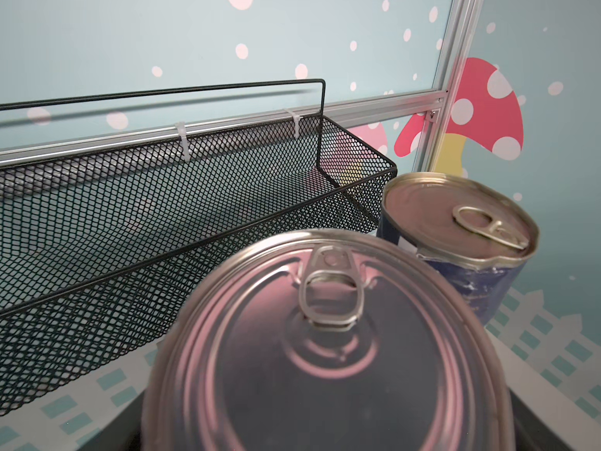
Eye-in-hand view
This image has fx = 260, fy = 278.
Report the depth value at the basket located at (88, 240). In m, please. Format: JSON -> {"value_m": 0.292}
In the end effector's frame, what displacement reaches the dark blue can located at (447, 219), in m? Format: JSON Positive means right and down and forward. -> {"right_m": 0.060, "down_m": -0.027, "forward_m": 0.050}
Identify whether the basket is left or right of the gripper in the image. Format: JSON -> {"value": "left"}
